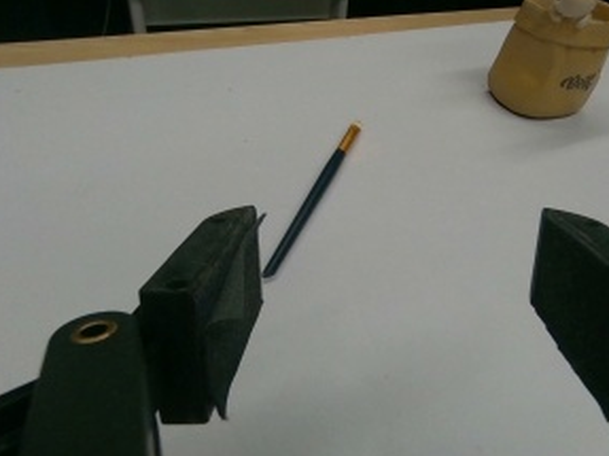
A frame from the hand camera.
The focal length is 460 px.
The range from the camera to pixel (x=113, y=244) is 8.8 inches.
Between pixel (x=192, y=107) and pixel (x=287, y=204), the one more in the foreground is pixel (x=287, y=204).
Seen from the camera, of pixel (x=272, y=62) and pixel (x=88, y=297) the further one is pixel (x=272, y=62).
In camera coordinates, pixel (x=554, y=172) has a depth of 11.6 inches.
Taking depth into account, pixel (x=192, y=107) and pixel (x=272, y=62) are 3.9 inches apart.
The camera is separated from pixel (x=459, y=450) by 6.3 inches.
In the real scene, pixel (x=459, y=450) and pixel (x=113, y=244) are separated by 6.8 inches, point to point.
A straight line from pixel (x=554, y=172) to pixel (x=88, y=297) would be 11.2 inches long.
